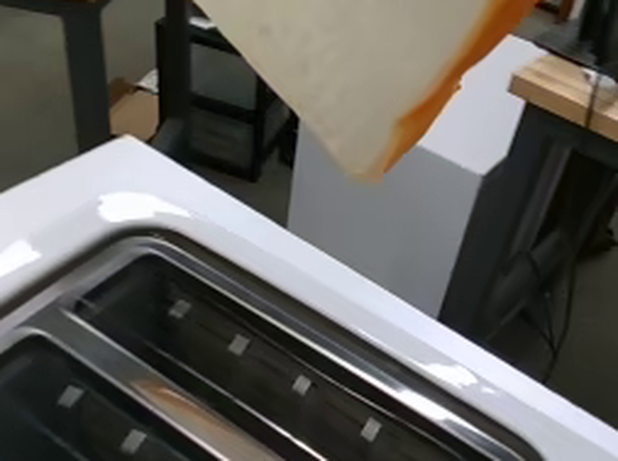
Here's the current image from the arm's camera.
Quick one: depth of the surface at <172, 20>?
Roughly 1.75 m from the viewpoint.
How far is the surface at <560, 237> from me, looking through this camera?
I'd estimate 1.74 m.
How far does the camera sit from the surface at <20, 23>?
2.66 m or so.
